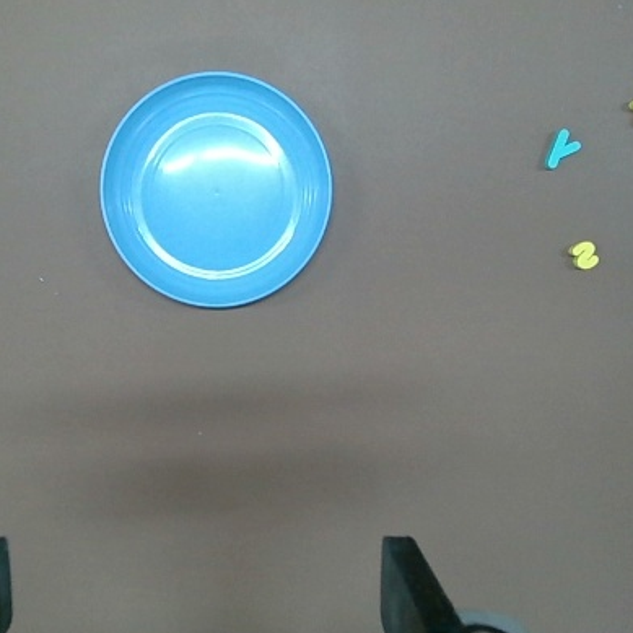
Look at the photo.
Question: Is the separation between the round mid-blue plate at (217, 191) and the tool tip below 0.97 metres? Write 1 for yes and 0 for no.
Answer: 1

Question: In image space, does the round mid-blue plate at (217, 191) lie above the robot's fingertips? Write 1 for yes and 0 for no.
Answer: 1

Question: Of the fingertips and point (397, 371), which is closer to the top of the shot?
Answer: point (397, 371)

